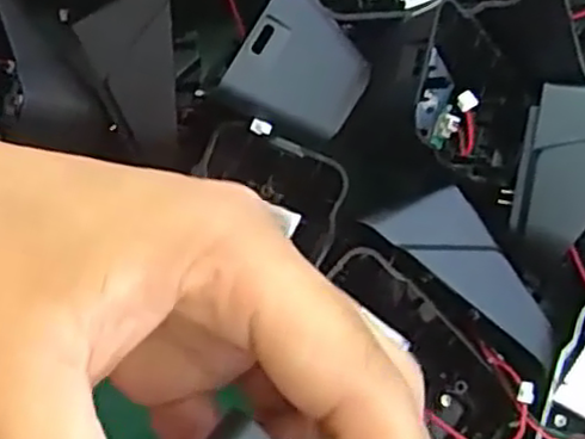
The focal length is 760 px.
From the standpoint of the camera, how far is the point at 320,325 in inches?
5.00

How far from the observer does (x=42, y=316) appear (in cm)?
11.8

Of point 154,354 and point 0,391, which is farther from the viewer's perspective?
point 154,354

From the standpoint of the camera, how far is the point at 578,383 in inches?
9.35

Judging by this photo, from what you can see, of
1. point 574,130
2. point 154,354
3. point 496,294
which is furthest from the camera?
point 574,130

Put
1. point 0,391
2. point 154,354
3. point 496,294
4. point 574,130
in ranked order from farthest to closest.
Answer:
point 574,130
point 496,294
point 154,354
point 0,391

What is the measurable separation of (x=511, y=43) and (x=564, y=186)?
2.12 inches

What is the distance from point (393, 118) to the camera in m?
0.234

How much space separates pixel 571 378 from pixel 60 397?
172mm

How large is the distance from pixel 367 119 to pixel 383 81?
1.2 centimetres

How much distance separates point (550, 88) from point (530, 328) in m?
0.082

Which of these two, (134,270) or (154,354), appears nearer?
(134,270)

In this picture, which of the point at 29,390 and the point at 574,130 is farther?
the point at 574,130

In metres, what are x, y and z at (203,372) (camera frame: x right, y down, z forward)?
(-0.020, 0.033, 0.163)

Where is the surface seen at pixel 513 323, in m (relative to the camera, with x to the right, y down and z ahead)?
(0.060, 0.029, 0.220)

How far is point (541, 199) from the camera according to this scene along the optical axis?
239 millimetres

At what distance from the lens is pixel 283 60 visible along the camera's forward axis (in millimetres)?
220

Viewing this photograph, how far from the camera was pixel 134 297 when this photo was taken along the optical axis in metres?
0.125

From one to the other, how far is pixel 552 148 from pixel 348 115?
0.210ft

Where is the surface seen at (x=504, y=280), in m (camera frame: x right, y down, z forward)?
(0.060, 0.018, 0.229)

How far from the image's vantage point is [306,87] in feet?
0.738

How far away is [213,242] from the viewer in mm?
127
